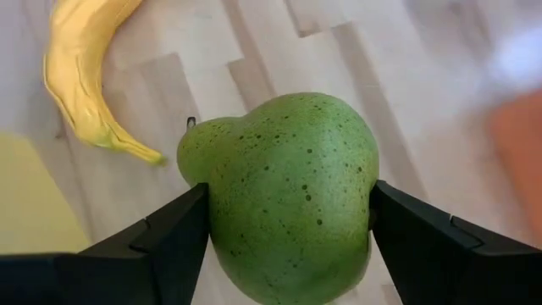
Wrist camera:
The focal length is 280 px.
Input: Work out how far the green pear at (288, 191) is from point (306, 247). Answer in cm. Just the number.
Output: 1.8
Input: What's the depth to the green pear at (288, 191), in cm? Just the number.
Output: 8.5
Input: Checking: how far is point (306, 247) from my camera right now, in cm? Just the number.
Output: 8.3
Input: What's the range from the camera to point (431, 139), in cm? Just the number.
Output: 20.0
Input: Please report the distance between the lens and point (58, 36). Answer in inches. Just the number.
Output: 6.2
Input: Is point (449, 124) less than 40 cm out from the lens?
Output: Yes.
